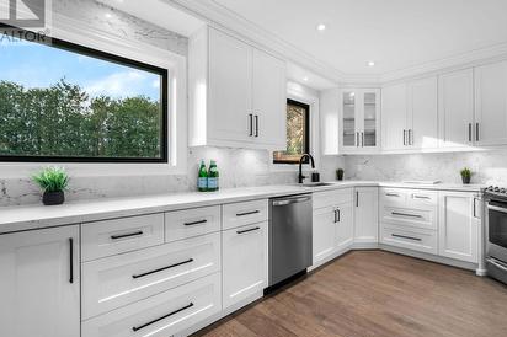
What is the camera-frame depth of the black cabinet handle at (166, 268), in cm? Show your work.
Edges: (132, 277), (193, 259)
True size parallel to the image plane: about 39.8 cm
Size in the image = sqrt((193 - 132)^2 + (277 - 259)^2) = 64 px
Focal length: about 260 px
Depth = focal length * true size / size in the image = 260 * 39.8 / 64 = 161.7 cm
